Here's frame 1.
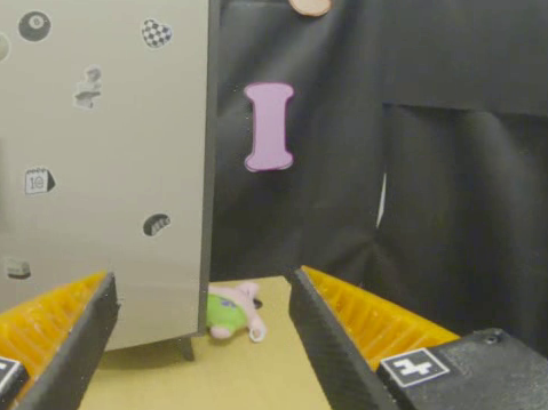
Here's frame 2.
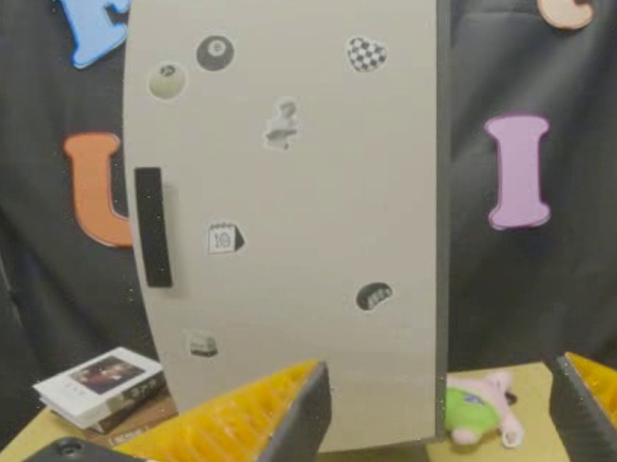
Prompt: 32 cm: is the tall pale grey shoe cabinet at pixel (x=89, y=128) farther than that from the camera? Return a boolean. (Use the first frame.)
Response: true

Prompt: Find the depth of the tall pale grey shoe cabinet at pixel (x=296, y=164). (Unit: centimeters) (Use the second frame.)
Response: 54.3

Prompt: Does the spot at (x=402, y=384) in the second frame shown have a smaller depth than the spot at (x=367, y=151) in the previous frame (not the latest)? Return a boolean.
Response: true

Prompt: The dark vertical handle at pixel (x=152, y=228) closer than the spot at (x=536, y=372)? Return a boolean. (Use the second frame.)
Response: true

